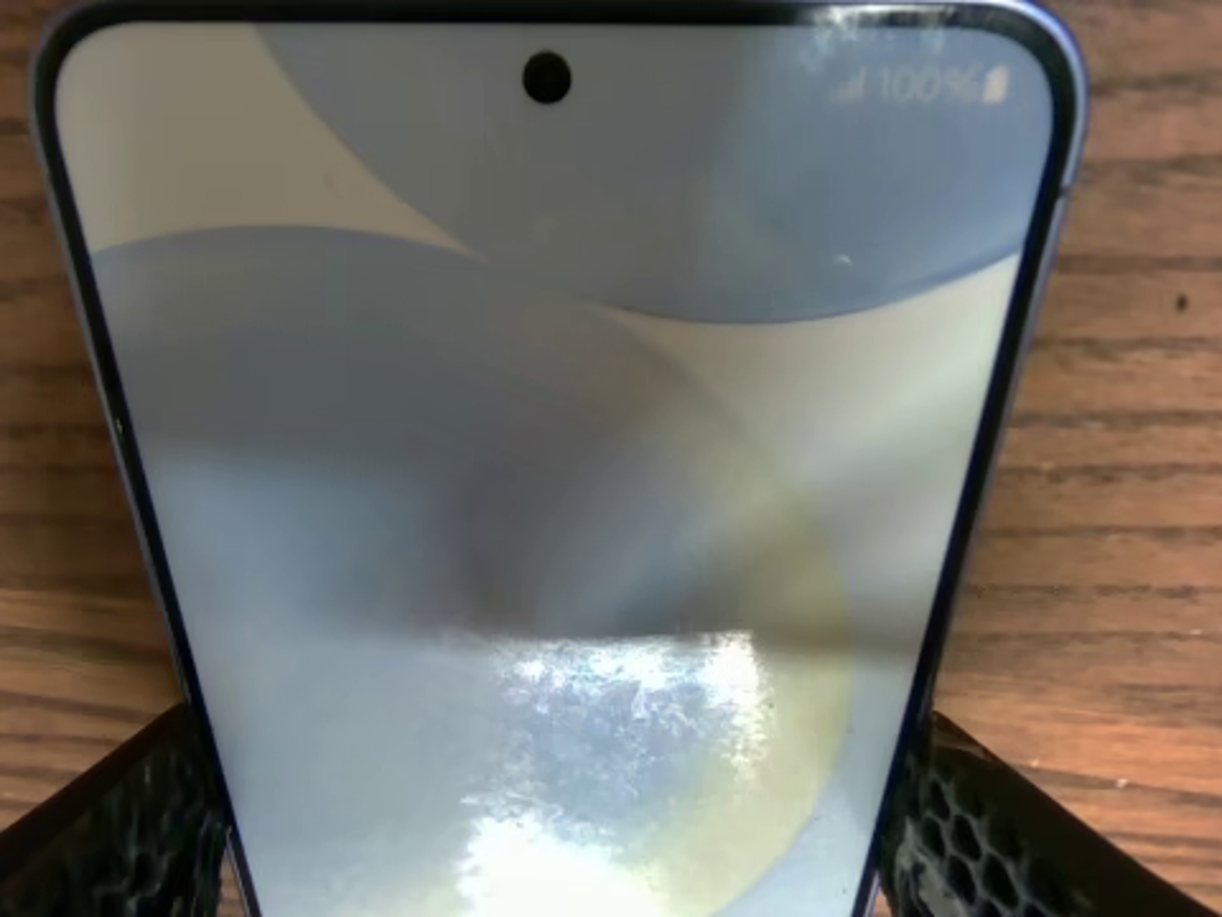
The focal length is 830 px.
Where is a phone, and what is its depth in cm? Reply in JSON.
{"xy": [561, 276], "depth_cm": 7.0}
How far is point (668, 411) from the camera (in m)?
0.075
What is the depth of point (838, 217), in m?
0.068
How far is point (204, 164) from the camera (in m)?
0.067
